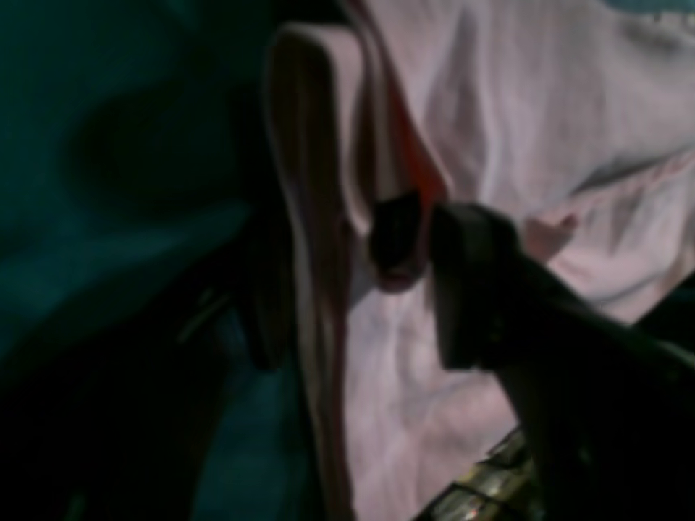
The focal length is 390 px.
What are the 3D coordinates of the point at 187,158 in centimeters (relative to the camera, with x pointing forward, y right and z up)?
(9.8, -3.8, 2.5)

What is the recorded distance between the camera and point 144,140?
93 millimetres

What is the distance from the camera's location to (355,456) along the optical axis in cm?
15.2

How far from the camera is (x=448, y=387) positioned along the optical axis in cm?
17.5

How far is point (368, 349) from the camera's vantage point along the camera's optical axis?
14.0 centimetres

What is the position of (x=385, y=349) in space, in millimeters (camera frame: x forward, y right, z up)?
(147, 15, -33)

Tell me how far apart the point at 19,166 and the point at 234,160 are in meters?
0.04

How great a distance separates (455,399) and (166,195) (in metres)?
0.15

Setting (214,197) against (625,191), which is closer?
(214,197)

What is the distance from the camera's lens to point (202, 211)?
4.07 inches

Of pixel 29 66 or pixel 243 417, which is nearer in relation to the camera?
pixel 29 66

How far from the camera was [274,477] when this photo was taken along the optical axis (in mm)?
142

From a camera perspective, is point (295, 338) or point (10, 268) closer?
point (10, 268)

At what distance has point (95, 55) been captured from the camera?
0.08 m

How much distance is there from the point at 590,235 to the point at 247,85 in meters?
0.19

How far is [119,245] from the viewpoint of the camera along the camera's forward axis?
96mm

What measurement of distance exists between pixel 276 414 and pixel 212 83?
102 millimetres

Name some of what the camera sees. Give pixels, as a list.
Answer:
- shirt [557, 108]
